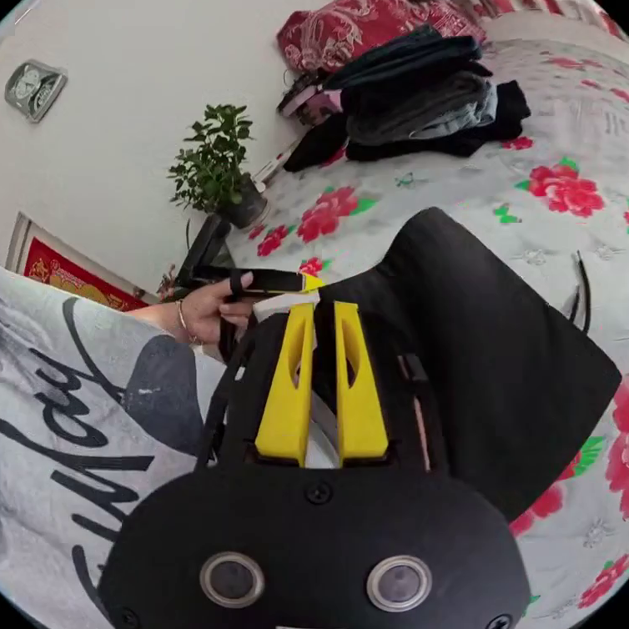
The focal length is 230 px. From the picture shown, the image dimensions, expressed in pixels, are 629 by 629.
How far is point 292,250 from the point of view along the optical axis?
80.0cm

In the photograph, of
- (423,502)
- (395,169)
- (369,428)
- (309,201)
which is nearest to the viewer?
(423,502)

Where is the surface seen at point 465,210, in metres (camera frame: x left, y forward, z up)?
(-0.342, 0.433, 0.231)

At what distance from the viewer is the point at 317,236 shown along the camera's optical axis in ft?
2.448

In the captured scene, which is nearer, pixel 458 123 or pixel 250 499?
pixel 250 499

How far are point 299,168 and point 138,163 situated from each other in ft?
3.543

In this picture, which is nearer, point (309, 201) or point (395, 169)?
point (395, 169)

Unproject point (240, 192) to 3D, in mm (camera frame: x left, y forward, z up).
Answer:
(339, 959, 562)

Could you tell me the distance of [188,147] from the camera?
1.161 metres

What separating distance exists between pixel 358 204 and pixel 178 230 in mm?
1401

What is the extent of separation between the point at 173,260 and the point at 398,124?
5.492 feet

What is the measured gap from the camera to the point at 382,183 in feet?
2.171

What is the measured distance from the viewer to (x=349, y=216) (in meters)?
0.688

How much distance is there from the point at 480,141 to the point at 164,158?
168.4 centimetres

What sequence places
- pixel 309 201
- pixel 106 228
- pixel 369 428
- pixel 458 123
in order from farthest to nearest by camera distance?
pixel 106 228 > pixel 309 201 > pixel 458 123 > pixel 369 428

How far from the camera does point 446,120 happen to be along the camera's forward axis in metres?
0.466

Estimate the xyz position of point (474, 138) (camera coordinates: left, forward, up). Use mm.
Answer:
(-461, 461, 497)

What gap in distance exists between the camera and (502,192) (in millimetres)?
385

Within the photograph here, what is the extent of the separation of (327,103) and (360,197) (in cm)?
91.1

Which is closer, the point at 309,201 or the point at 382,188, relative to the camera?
the point at 382,188

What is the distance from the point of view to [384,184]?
65.4 cm

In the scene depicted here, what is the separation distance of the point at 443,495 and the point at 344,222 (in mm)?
724

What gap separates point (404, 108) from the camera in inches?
19.49
